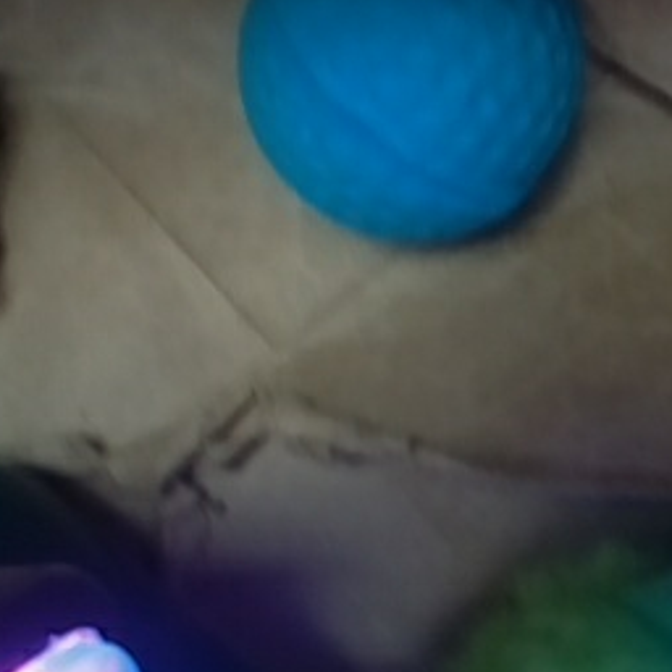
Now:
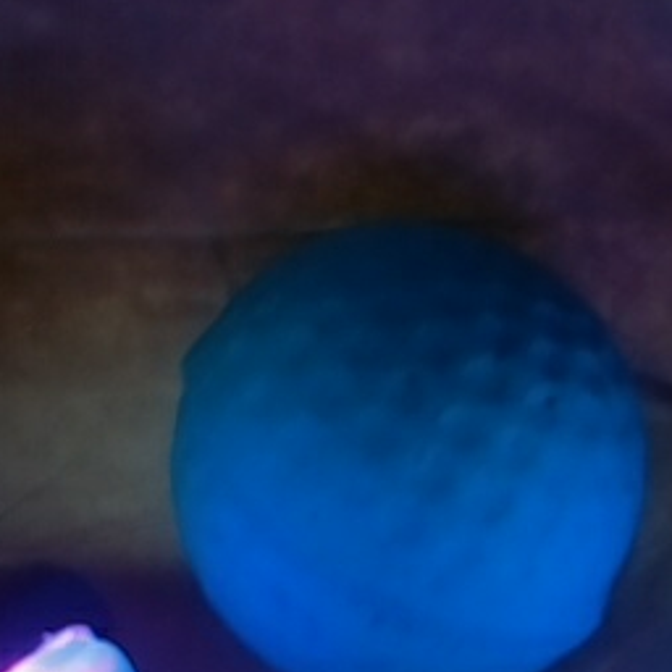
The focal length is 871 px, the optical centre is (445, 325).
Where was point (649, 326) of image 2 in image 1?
[624, 20]
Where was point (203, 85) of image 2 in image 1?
out of view
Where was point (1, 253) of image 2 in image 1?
out of view
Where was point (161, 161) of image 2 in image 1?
out of view
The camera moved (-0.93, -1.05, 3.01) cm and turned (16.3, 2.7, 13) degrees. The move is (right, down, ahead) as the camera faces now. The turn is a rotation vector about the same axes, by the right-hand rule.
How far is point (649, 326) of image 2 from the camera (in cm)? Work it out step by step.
In image 1: (624, 20)
Lens distortion: small
Corrected for the turn = (624, 20) rotated by (-16.3, -2.7, -13) degrees = (531, 253)
Disparity in x = 531 - 649 = -118 px
Pixels from centre = 531 - 445 = 86 px
Depth = (focal length * move right - pixels from centre * move ahead) / disparity = (871 * (-0.93) - 86 * 3.01) / (-118) = (-810.03 - 258.86) / (-118) = -1068.89 / (-118) = 9.1 cm
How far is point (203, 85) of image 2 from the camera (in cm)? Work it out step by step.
In image 1: out of view, so can't triangulate
Estimated depth ≈ 6.5 cm
